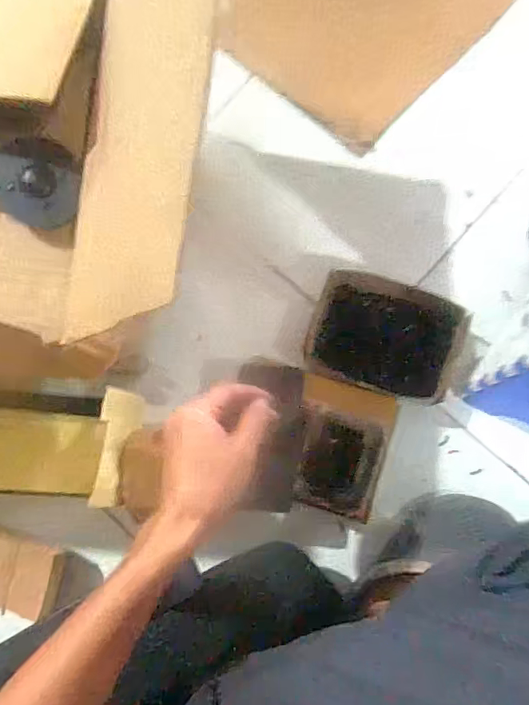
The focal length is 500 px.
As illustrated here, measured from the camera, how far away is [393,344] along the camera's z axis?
639 mm

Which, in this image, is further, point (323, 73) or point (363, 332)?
point (323, 73)

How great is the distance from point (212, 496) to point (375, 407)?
34.3cm

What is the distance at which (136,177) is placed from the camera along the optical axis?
55.1cm

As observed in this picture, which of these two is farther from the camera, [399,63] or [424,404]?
[399,63]

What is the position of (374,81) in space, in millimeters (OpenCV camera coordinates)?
(208, -497, 975)

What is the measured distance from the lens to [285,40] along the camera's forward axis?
0.959 metres

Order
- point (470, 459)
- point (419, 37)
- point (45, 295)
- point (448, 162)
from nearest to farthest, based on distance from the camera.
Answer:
1. point (45, 295)
2. point (470, 459)
3. point (448, 162)
4. point (419, 37)

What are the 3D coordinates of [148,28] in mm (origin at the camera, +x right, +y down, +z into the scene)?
(-106, -298, 509)

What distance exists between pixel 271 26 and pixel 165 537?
926mm

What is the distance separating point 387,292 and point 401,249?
0.108 metres

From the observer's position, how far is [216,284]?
71.4 centimetres

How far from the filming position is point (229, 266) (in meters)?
0.713

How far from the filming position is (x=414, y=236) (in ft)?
2.307

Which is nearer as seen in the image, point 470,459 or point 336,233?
point 470,459

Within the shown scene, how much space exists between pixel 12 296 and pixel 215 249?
0.862 ft

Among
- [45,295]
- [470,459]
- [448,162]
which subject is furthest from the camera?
[448,162]

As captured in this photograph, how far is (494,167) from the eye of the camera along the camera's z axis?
26.95 inches

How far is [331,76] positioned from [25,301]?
0.728 m

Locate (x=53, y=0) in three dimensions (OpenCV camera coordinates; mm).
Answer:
(-219, -365, 584)

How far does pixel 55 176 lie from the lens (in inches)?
22.39

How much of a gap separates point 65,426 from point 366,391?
1.394 feet

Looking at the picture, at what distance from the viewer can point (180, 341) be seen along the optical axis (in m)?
0.708
